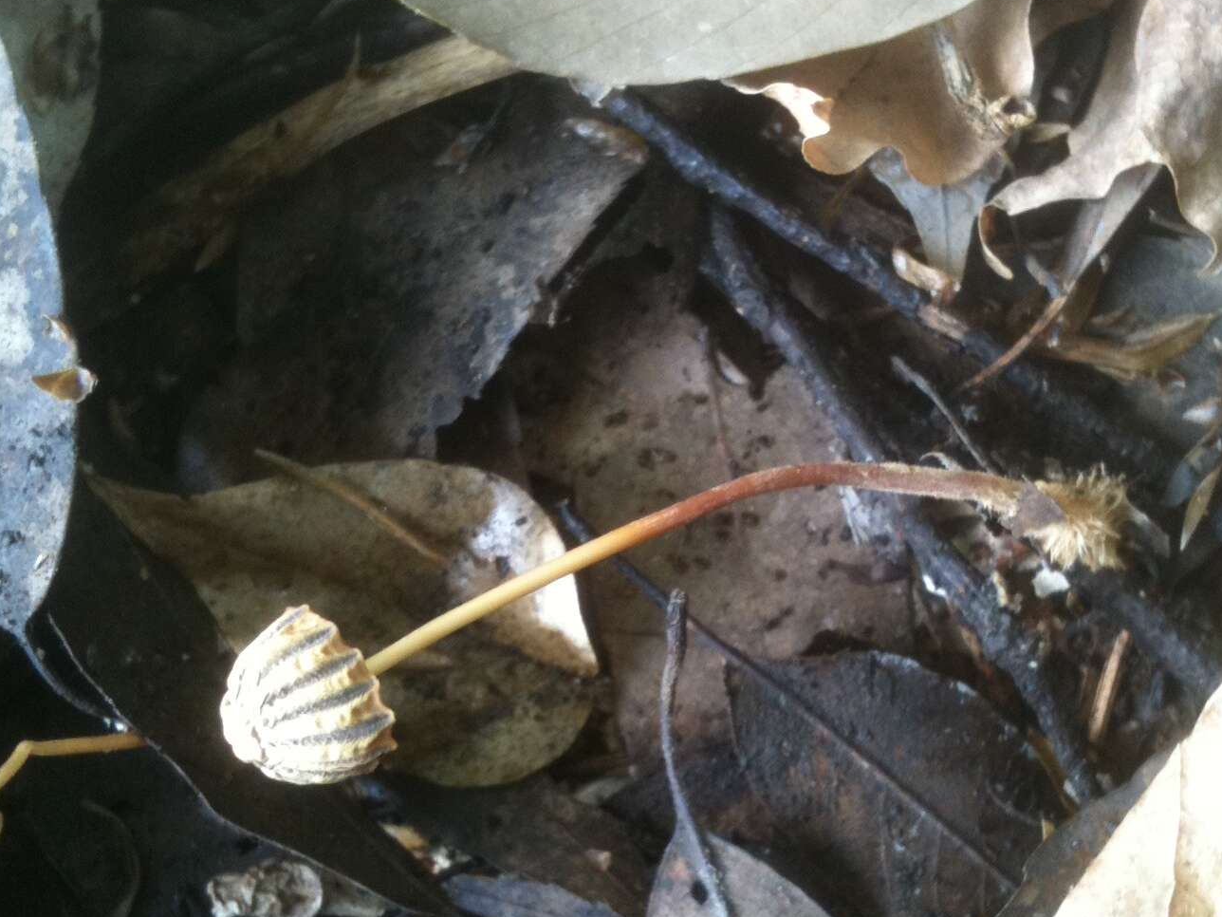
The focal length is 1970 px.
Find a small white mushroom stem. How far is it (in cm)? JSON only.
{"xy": [874, 478], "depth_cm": 17.9}
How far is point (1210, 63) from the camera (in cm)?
18.2
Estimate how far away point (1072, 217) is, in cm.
19.3
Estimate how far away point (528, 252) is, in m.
0.191
